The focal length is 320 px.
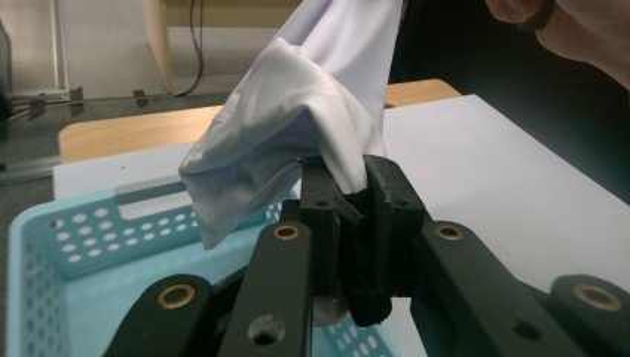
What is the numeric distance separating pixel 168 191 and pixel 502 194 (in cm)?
49.5

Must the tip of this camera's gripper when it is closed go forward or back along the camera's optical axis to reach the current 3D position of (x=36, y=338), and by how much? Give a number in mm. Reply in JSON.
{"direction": "forward", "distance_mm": 93}

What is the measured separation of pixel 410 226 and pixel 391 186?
1.3 cm

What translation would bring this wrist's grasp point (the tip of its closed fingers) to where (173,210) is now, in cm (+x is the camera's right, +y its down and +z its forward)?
(-14.5, 2.8, 19.5)

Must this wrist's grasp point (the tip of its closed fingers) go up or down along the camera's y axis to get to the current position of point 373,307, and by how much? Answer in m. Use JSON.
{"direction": "down", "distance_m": 0.029}

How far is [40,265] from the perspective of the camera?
0.244 m

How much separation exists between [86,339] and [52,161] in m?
1.254

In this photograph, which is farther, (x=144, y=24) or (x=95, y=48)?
(x=144, y=24)

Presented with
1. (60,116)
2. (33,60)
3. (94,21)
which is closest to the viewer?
(60,116)

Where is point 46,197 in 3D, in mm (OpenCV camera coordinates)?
(-924, 63, 1101)

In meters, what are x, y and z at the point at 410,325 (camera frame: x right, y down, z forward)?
(0.099, 0.151, 0.332)

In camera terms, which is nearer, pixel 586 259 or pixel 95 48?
pixel 586 259

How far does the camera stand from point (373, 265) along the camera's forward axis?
0.086 metres

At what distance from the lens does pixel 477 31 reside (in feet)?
3.965

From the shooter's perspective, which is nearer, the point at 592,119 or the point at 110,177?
the point at 110,177

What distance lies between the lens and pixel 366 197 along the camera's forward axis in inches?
3.68

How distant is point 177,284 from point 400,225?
0.168ft

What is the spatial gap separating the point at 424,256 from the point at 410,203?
0.014 metres

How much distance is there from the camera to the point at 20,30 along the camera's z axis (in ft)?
5.777

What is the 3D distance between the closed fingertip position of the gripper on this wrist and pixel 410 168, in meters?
0.426

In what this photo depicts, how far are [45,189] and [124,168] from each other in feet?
3.374

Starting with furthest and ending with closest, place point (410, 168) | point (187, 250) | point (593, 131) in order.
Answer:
point (593, 131) → point (410, 168) → point (187, 250)

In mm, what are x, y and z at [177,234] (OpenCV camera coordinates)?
(-140, 56, 327)

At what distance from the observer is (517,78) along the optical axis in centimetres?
106.4

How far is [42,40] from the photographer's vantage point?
174.1cm

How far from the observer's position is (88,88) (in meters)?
1.561

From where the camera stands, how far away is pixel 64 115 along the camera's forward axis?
1.402 meters
